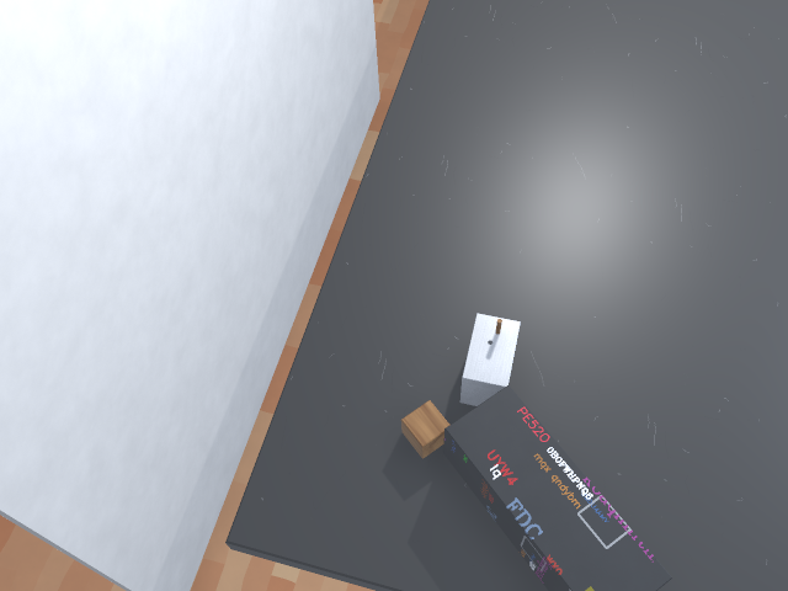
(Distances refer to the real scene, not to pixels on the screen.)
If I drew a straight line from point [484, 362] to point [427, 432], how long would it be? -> 0.09 m
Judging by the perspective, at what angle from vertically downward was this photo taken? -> 31°
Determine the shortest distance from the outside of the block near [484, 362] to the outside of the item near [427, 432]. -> 0.03 m
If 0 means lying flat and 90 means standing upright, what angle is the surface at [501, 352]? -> 0°
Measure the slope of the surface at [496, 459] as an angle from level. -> 0°
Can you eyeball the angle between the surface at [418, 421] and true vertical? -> 90°
